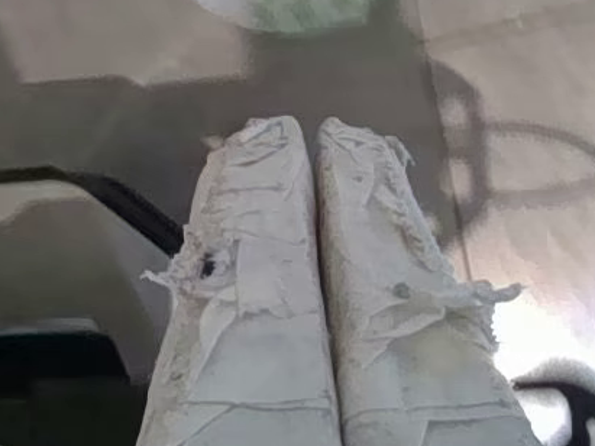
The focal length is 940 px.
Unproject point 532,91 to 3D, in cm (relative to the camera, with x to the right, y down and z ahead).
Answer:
(19.4, -11.0, 80.1)

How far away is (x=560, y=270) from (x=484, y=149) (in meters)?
0.12

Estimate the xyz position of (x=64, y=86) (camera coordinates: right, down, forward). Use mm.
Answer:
(-217, -127, 852)

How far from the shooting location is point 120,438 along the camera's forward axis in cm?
36.7

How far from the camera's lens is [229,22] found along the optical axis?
0.83 meters

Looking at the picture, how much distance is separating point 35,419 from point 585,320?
55.6cm

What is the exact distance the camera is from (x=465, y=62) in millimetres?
806

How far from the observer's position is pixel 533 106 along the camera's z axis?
0.80 meters

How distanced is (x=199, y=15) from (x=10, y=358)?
0.36 m

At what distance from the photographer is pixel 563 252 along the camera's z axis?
2.652 feet

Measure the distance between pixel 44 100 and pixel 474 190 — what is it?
39.7cm

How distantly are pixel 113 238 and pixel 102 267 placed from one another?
21mm

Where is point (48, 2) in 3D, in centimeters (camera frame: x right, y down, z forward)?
(-23.2, -20.4, 84.8)

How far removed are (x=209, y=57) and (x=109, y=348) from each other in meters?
0.33

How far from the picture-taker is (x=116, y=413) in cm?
36.9

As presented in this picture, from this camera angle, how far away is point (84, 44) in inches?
33.35

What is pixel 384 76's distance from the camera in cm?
81.5

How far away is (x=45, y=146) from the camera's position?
2.818ft
